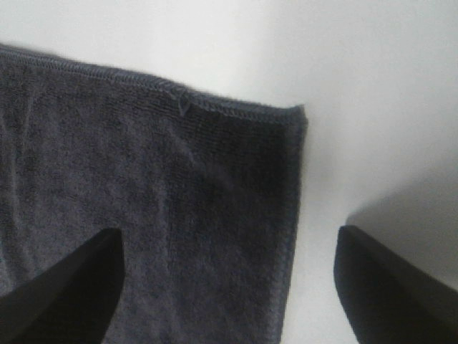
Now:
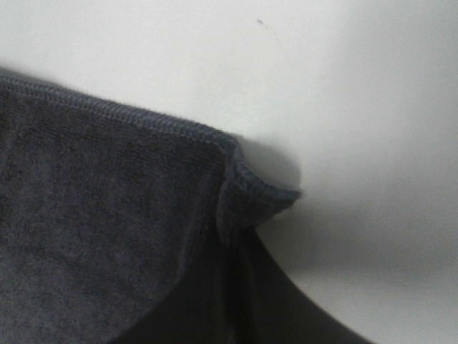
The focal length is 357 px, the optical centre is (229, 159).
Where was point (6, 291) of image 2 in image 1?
[43, 226]
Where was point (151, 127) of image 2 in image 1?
[120, 82]
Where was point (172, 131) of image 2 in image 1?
[135, 83]
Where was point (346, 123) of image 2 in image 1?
[263, 60]
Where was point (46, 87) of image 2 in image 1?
[49, 58]
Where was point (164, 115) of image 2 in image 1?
[131, 71]
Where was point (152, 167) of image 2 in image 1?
[127, 116]
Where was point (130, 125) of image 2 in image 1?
[106, 82]
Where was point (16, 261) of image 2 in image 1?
[47, 202]
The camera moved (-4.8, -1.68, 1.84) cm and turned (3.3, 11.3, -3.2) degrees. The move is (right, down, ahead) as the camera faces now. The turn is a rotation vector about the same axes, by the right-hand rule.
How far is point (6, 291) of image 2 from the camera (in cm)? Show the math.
Match in image 1: (43, 226)
Lens distortion: small
Corrected for the turn = (43, 226) rotated by (-3.3, -11.3, 3.2) degrees = (-66, 244)
Shift in x = -66 − 6 = -72 px
Pixels from centre = -66 − 229 = -295 px
Depth = (focal length × move right − pixels from centre × move ahead) ÷ shift = (357 × (-4.8) − (-295) × 1.84) ÷ (-72) = (-1713.6 − (-542.8)) ÷ (-72) = -1170.8 ÷ (-72) = 16.3 cm
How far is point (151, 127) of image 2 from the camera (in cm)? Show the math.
Match in image 1: (120, 82)
Lens distortion: small
Corrected for the turn = (120, 82) rotated by (-3.3, -11.3, 3.2) degrees = (43, 89)
Shift in x = 43 − 151 = -108 px
Pixels from centre = 43 − 229 = -186 px
Depth = (focal length × move right − pixels from centre × move ahead) ÷ shift = (357 × (-4.8) − (-186) × 1.84) ÷ (-108) = (-1713.6 − (-342.24)) ÷ (-108) = -1371.36 ÷ (-108) = 12.7 cm
